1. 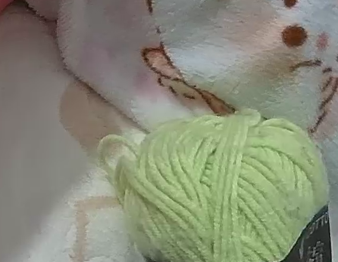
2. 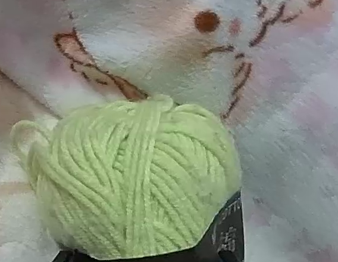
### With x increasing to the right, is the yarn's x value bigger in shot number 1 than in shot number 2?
yes

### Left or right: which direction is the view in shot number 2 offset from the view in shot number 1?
right

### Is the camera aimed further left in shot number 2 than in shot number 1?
no

